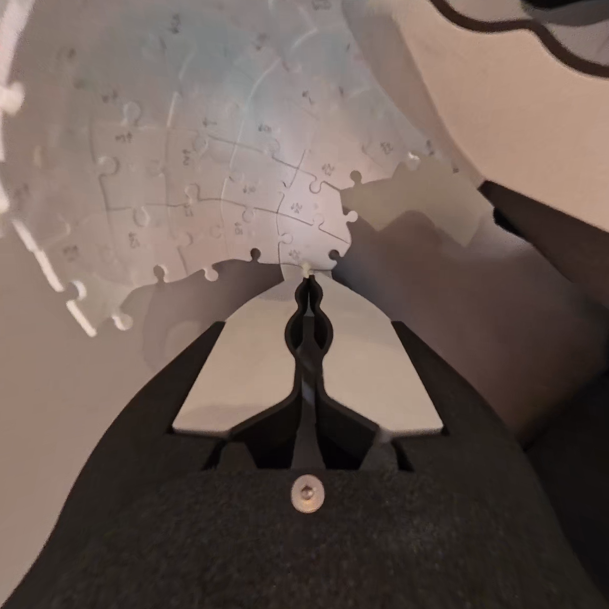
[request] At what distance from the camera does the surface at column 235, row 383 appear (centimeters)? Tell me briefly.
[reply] Maybe 7 cm.
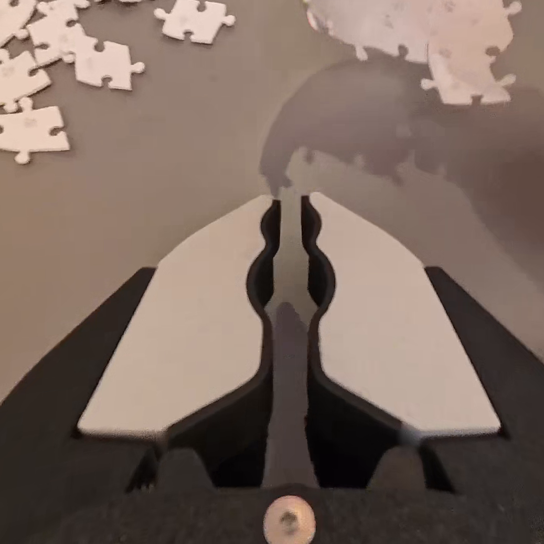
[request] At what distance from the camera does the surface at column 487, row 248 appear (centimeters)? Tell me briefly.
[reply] Maybe 20 cm.
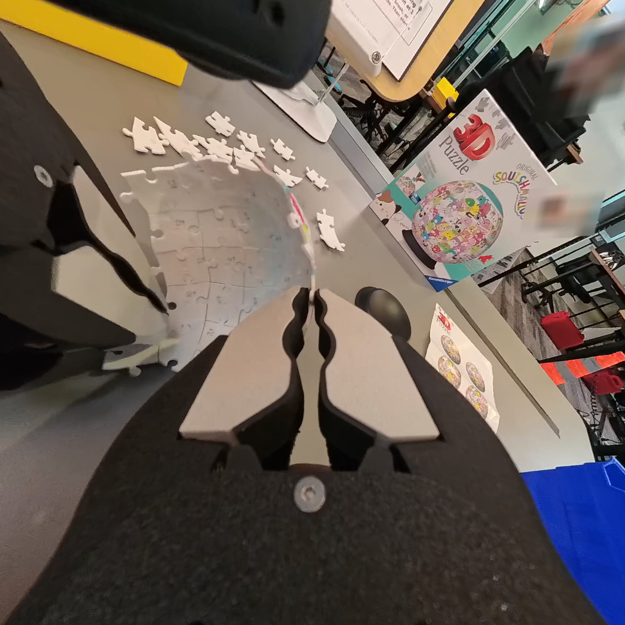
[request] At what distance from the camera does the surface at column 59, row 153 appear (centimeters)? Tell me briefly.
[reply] Maybe 9 cm.
